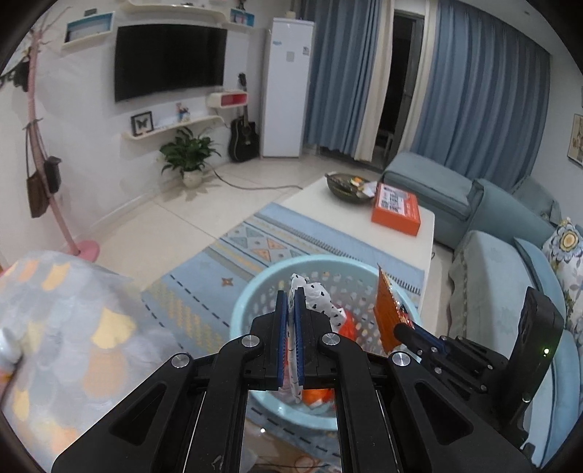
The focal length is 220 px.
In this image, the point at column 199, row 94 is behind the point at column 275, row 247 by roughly 0.8 m.
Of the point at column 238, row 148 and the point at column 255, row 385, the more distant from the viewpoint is the point at column 238, row 148.
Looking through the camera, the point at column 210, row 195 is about 1.7 m away.
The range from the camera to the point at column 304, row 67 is 1.8 m.
